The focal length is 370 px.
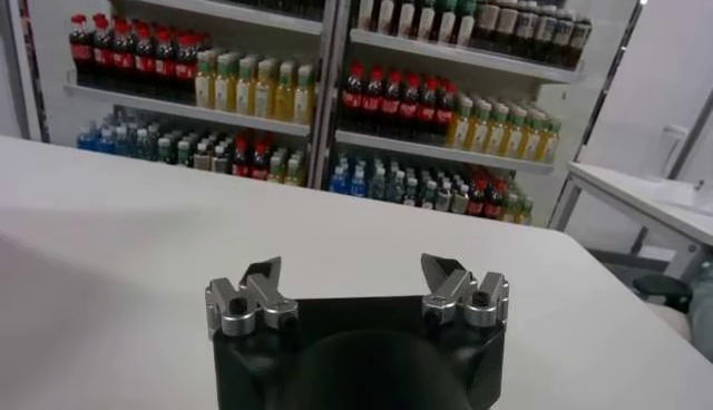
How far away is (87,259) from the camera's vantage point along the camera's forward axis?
1.223 ft

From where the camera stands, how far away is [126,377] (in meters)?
0.264

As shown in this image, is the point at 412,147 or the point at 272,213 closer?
the point at 272,213

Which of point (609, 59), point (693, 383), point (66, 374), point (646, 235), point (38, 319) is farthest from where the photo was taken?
point (646, 235)

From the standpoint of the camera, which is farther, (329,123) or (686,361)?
(329,123)

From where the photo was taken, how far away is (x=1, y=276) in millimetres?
330

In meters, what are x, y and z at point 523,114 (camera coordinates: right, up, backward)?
(0.617, 0.361, -1.397)

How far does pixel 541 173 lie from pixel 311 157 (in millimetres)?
917

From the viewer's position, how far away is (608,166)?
205.3cm

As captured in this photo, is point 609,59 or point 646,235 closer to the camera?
point 609,59

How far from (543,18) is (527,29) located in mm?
60

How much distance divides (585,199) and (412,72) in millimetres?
1346

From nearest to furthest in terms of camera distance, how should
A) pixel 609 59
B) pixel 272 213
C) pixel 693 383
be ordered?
1. pixel 693 383
2. pixel 272 213
3. pixel 609 59

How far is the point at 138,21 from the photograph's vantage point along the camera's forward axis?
1.407 m

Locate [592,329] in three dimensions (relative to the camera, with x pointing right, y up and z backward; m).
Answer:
(0.262, -0.136, -0.415)

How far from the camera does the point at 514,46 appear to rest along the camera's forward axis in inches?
53.05

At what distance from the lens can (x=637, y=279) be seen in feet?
2.645

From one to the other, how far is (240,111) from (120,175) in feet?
2.864

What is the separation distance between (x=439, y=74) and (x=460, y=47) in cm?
28.4

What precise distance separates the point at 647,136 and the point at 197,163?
2285mm

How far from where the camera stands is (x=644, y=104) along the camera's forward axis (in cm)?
192.4

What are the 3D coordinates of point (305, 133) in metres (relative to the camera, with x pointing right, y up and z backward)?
(-0.207, 0.288, -1.397)

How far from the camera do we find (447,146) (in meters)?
1.442
